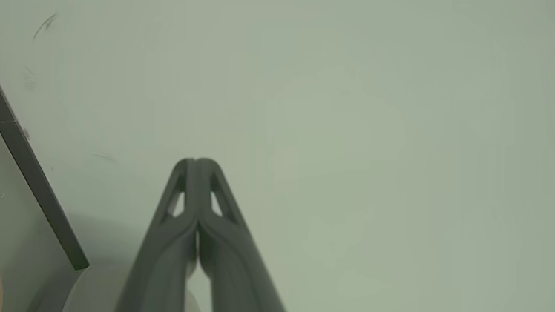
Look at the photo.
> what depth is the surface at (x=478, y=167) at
approximately 669 mm
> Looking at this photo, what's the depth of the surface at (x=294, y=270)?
approximately 836 mm
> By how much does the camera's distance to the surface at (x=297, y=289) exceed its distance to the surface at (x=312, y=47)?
approximately 347 mm
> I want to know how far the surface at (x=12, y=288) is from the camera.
approximately 604 mm
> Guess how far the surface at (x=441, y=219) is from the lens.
approximately 743 mm
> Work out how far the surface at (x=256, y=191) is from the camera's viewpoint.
approximately 694 mm
